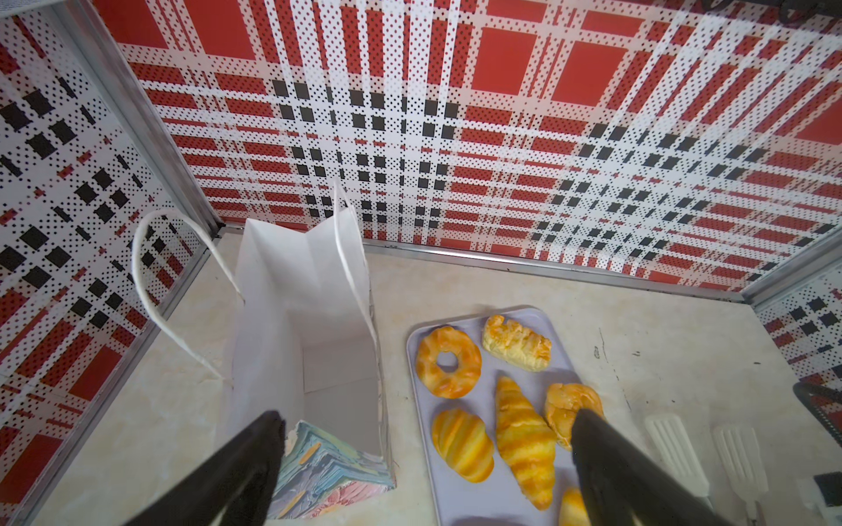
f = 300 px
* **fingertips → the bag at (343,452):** 0.156 m.
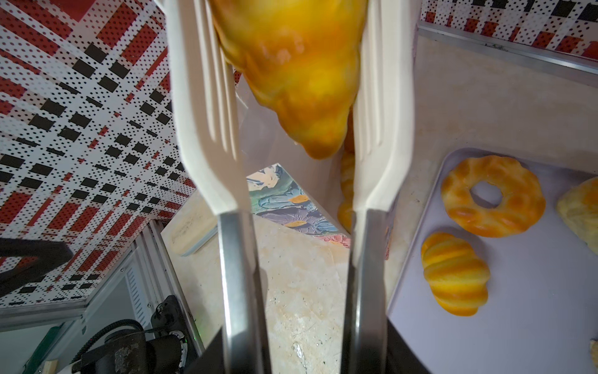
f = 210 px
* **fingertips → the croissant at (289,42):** 0.098 m.
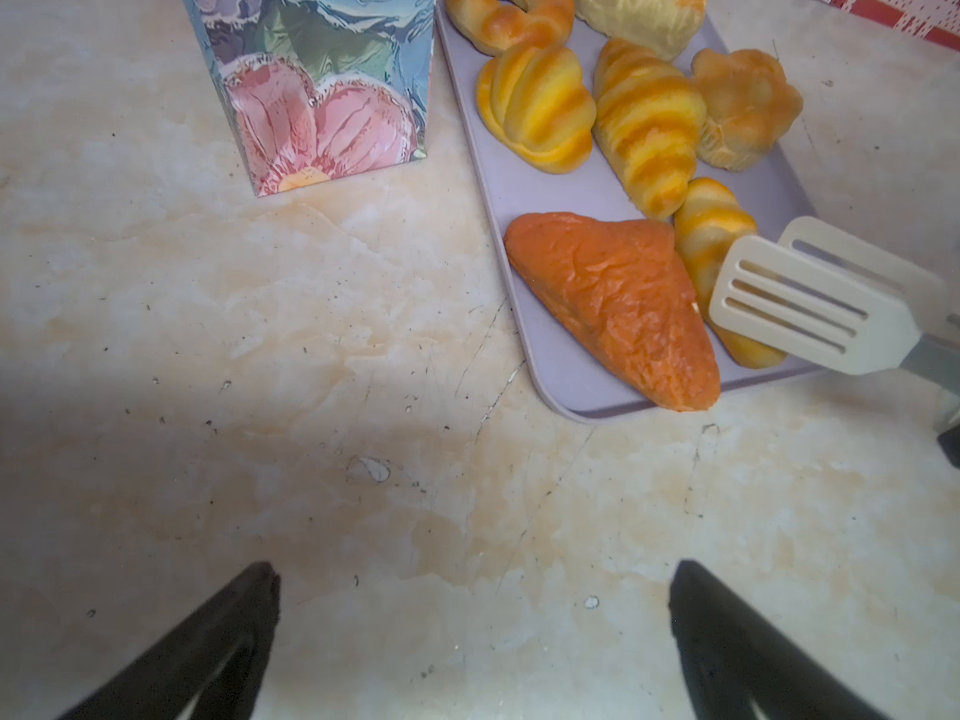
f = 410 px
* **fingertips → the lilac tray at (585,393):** 0.163 m.
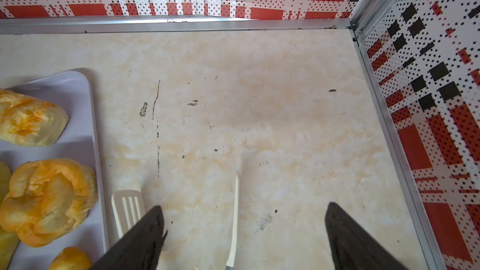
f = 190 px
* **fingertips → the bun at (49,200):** 0.228 m.
